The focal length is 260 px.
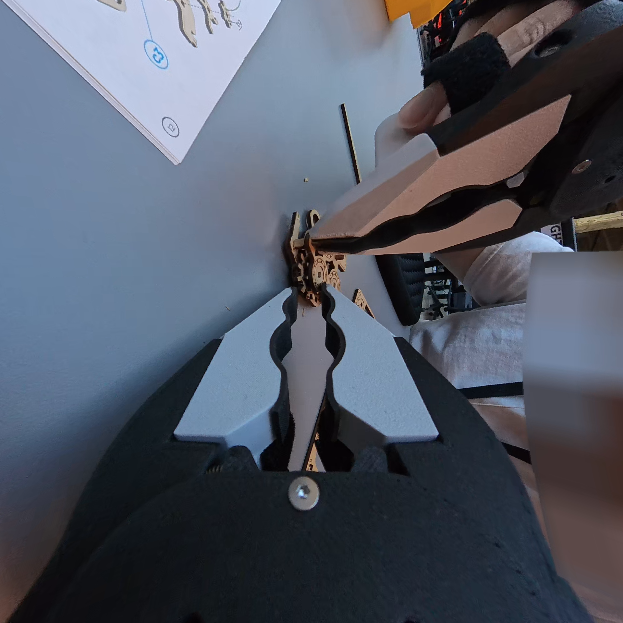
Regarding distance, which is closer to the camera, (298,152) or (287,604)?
(287,604)

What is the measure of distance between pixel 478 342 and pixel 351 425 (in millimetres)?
349

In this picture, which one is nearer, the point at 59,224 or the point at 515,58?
the point at 59,224

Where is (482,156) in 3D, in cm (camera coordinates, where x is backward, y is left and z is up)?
(-9.9, -6.5, 5.9)

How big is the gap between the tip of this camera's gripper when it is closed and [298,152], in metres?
0.088

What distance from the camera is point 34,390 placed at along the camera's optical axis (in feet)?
0.218

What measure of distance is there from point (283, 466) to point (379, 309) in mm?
188

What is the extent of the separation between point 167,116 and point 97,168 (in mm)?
36

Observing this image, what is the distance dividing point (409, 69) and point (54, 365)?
2.004 feet

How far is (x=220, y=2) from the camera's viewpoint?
114 mm

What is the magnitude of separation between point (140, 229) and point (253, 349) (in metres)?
0.056

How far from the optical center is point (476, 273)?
0.380m

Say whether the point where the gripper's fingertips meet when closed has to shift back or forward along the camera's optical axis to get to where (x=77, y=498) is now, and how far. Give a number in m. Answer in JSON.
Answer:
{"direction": "back", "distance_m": 0.080}

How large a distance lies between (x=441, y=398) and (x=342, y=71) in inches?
10.75

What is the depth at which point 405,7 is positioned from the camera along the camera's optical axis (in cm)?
32.7

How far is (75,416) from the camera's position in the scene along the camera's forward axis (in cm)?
7.3

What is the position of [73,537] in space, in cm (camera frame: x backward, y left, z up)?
(-4.8, 4.4, -4.2)

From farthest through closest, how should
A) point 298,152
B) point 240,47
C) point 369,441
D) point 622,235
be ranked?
point 622,235 → point 298,152 → point 240,47 → point 369,441

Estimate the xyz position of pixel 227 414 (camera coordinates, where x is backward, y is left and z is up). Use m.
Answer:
(-0.069, 0.022, -0.027)

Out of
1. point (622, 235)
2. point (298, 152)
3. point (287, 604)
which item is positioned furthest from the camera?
point (622, 235)

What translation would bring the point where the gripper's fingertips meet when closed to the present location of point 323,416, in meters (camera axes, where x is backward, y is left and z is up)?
(-0.024, -0.009, -0.086)

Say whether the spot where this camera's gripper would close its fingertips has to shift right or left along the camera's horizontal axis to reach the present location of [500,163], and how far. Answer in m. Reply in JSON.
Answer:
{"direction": "right", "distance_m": 0.075}

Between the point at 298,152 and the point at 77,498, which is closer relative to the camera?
the point at 77,498

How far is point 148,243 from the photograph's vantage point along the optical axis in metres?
0.090

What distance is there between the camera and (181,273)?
100 mm

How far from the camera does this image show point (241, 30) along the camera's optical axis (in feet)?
0.408

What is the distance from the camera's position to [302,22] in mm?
174
